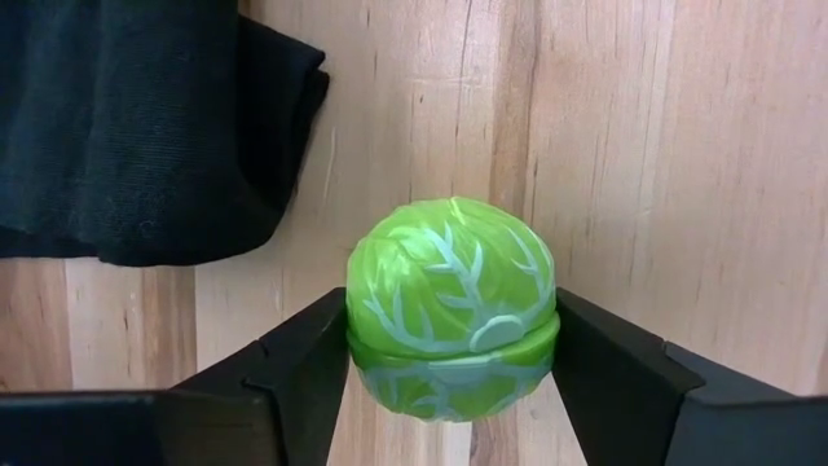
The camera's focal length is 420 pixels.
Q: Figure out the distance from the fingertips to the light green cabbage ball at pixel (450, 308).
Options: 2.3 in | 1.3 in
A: 1.3 in
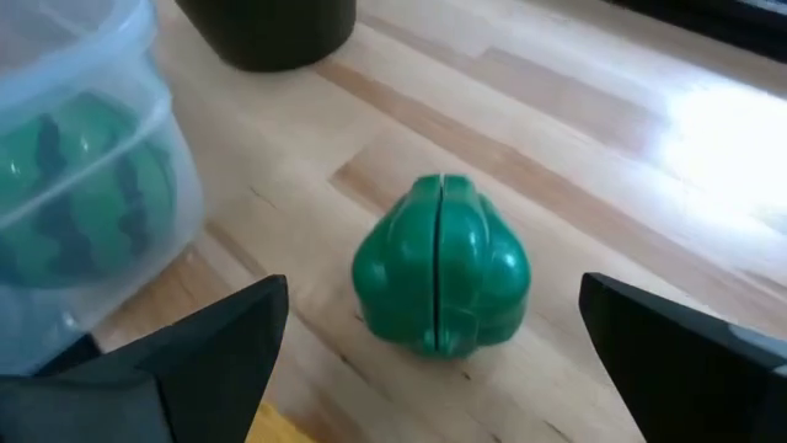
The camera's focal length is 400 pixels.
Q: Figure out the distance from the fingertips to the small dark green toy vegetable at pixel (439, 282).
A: 0.6 in
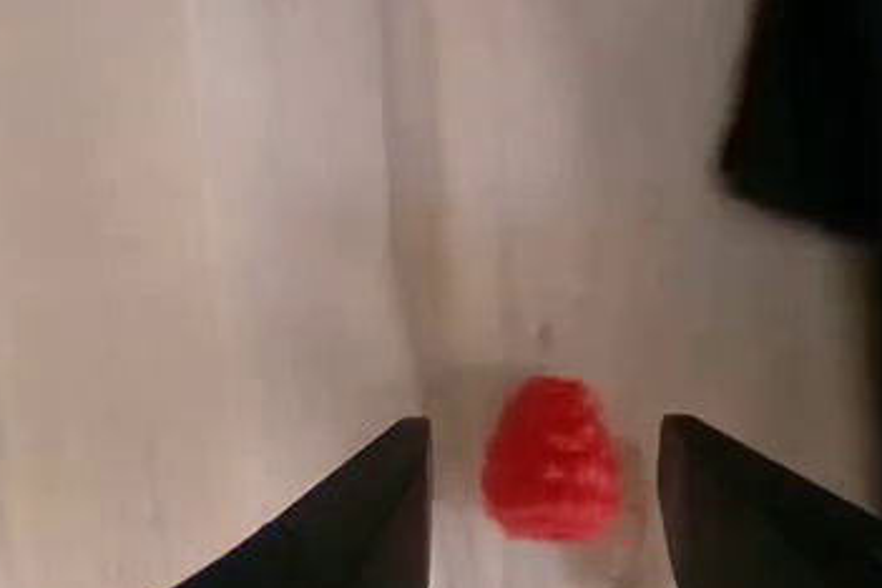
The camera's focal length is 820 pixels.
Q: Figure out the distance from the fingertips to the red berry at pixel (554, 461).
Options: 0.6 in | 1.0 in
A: 1.0 in
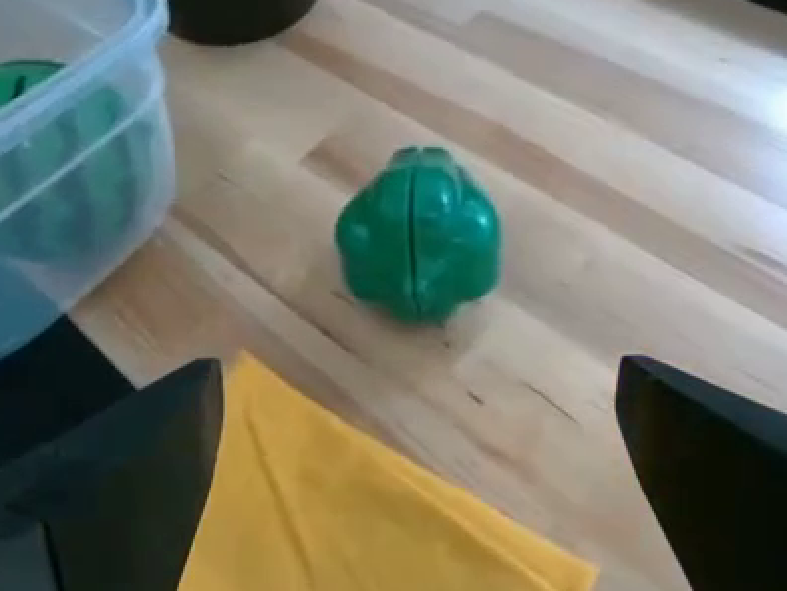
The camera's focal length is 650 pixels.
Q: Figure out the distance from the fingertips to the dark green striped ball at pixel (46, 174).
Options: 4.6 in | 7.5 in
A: 4.6 in
